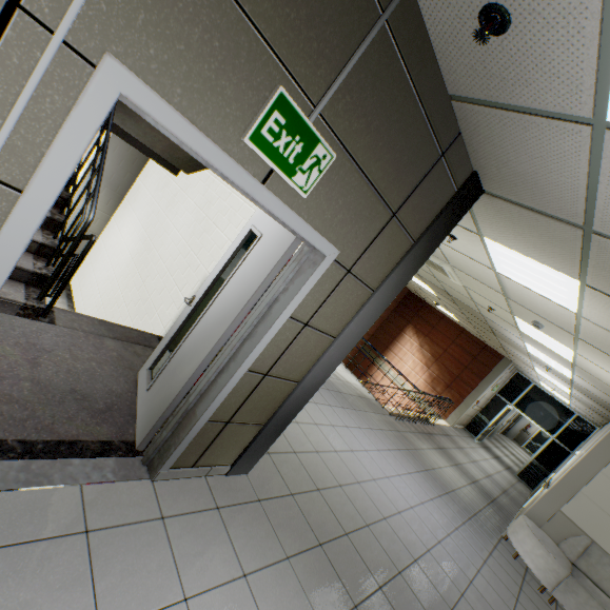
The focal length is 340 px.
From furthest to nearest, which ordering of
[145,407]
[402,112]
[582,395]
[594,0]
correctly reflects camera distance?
[582,395] → [145,407] → [402,112] → [594,0]

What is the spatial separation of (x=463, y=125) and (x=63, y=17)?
2153 mm

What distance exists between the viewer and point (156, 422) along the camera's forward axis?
8.46 ft

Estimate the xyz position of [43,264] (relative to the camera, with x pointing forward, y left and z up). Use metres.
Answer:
(3.20, 2.56, 0.39)

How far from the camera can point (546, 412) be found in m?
13.3

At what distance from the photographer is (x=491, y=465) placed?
1201 cm

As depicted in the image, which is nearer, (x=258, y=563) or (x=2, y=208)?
(x=2, y=208)

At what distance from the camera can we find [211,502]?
2713 millimetres

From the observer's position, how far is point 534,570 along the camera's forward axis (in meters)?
5.74

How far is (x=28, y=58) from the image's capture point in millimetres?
982

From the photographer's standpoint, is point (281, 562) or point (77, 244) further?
point (77, 244)

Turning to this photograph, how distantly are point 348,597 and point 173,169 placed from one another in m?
6.12

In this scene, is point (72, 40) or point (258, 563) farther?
point (258, 563)

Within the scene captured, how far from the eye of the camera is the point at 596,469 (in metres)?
6.28

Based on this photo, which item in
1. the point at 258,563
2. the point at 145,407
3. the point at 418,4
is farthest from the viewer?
the point at 145,407

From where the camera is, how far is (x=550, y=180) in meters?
2.10

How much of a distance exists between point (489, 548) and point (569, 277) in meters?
5.02

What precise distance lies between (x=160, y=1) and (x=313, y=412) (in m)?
5.28

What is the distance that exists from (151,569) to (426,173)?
3.04 metres

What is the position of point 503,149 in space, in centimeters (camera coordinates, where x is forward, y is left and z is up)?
(214, -124, 98)

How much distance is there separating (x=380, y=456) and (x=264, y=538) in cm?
359

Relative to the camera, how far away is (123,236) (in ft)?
20.7

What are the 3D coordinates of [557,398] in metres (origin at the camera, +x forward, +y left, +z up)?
(13.19, -9.55, -3.53)
